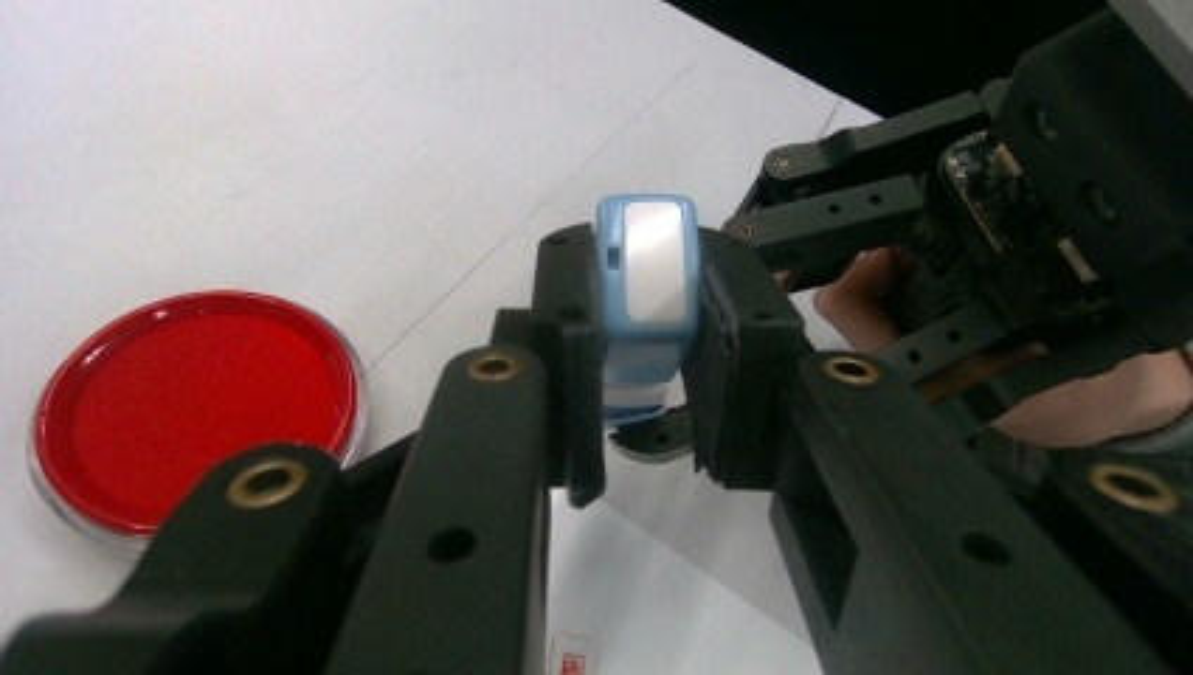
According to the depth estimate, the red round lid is 0.166 m from the camera.
